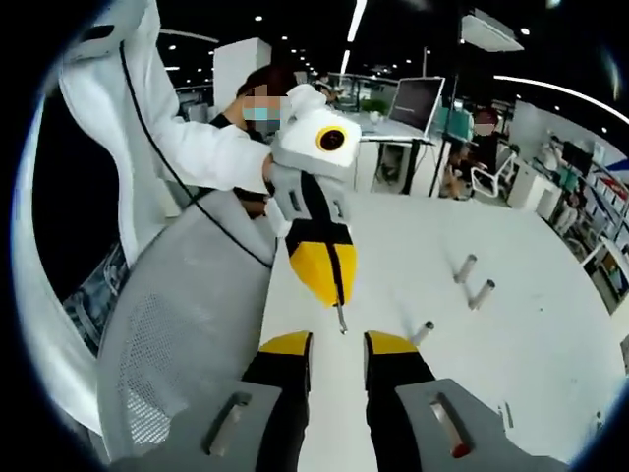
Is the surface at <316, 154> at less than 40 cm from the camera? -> Yep.
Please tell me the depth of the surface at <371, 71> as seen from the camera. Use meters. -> ~3.32 m.
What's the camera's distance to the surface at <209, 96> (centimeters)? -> ~265 cm.
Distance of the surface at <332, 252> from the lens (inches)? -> ~6 in.
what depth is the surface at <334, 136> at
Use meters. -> ~0.17 m.
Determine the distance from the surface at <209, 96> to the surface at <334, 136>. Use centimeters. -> ~413 cm.
